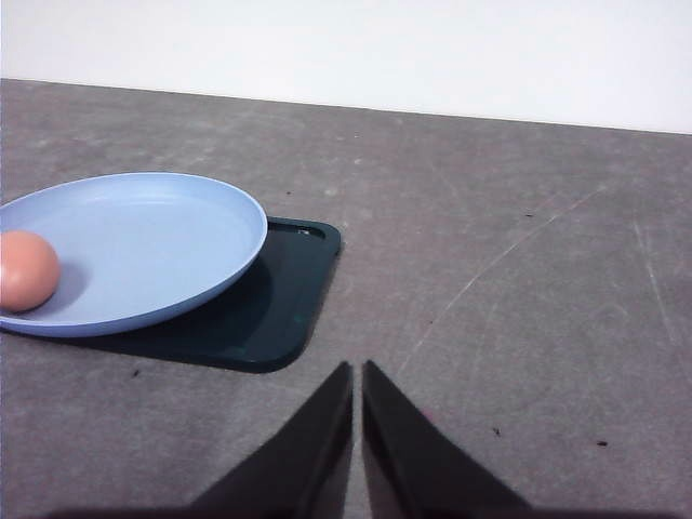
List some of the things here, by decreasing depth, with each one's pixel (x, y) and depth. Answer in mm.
- light blue oval plate: [138, 250]; 358 mm
- black tray: [264, 321]; 306 mm

